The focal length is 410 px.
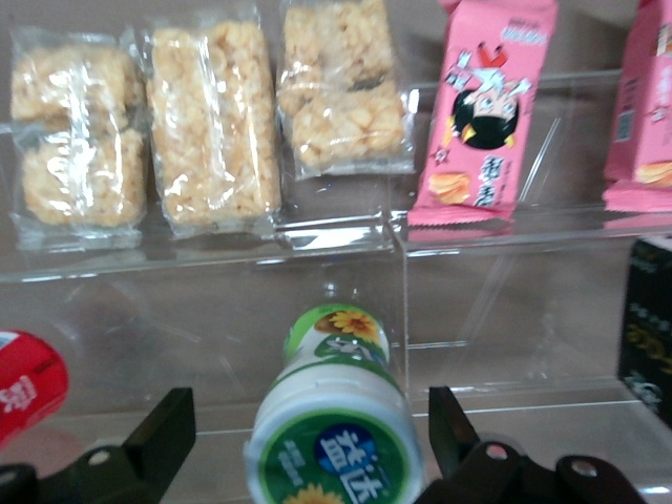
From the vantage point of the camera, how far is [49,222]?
0.222 meters

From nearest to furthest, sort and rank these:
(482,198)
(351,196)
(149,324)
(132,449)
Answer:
(132,449) < (482,198) < (351,196) < (149,324)

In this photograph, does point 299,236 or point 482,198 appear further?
point 299,236

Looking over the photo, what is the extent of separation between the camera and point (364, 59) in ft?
0.727

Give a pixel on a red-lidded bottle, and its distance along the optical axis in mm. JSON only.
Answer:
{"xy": [24, 386], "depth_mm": 178}

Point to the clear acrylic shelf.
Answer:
[231, 326]

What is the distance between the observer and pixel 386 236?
0.863 ft

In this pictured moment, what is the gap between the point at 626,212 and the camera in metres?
0.223

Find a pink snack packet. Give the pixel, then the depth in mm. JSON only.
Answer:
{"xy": [479, 106], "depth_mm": 198}

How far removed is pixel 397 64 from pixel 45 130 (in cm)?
19.3

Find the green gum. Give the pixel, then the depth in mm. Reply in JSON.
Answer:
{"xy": [333, 420], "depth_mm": 117}

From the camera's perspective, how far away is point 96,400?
300 millimetres

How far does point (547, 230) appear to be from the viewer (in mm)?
267

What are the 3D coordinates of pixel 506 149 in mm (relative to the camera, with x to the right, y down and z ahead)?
(84, -52, 203)

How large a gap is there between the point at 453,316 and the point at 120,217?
22.0 centimetres

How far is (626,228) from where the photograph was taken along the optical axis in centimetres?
19.6

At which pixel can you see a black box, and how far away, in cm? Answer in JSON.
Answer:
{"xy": [651, 315], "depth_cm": 16.9}

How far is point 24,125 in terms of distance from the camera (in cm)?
21.3

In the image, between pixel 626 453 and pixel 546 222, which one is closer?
pixel 546 222

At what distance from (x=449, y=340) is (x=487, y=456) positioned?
0.200 m

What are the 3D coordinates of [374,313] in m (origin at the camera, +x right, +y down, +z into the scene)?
(0.024, 0.042, 0.283)

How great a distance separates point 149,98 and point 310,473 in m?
0.208
